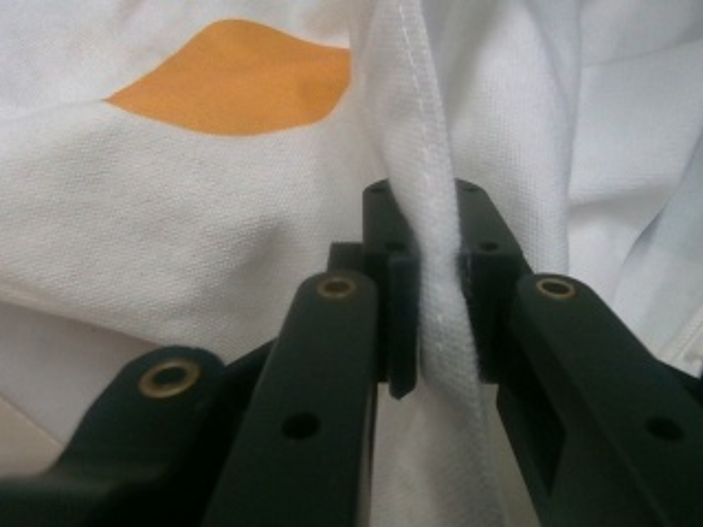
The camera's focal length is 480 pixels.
* **closer: the surface at (25, 279) or the surface at (56, 88):** surface at (25, 279)
* **nearer of the surface at (341, 42) and the surface at (356, 299):** surface at (356, 299)
* **viewer distance to the surface at (429, 308) (cm):** 8.5
* **straight-line distance the surface at (148, 273) to the surface at (341, 42) (cm):** 10.9
* **the surface at (25, 279)–the surface at (429, 308) distance (cm):** 9.9
* **depth to the surface at (280, 200) (cm):** 13.7
